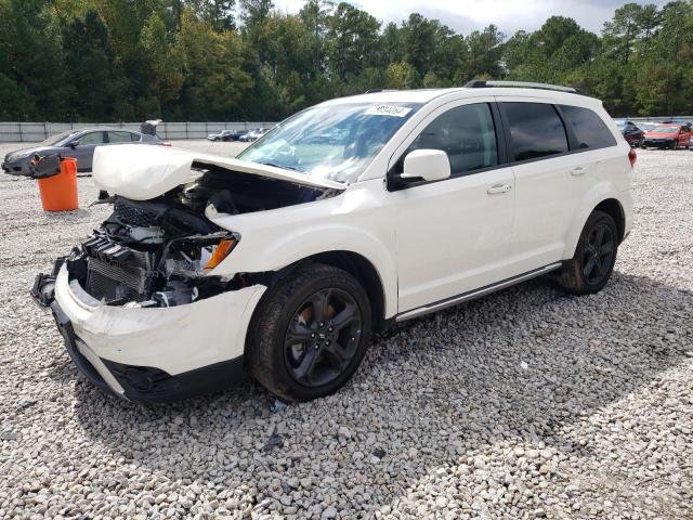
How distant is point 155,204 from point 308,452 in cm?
169

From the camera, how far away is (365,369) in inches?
149

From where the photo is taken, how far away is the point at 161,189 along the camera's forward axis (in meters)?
2.95

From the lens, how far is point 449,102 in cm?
394

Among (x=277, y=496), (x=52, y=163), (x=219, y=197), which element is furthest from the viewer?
(x=52, y=163)

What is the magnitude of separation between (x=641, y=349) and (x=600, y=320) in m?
0.55

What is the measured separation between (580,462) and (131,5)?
7840cm

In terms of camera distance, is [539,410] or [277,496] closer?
[277,496]

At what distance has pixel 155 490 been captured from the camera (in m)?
2.67

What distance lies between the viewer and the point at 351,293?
336cm

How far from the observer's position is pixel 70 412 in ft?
11.0

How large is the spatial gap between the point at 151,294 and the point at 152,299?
90 mm

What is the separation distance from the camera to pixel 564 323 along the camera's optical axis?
4.65m

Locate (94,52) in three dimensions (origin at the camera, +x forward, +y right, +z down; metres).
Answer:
(56.94, -25.74, -21.20)

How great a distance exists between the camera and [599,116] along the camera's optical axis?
5266 mm

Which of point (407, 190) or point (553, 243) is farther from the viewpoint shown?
point (553, 243)

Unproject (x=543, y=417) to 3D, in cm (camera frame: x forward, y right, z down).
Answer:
(327, 115, 92)

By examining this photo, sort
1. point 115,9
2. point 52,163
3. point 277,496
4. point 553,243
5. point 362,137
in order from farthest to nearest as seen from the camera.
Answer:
1. point 115,9
2. point 52,163
3. point 553,243
4. point 362,137
5. point 277,496

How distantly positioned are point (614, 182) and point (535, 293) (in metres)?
1.25

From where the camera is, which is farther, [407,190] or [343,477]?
[407,190]

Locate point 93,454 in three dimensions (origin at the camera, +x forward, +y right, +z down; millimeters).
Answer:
(2938, -1334, 1025)

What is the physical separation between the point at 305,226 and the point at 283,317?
0.53 m

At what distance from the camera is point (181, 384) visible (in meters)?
2.91
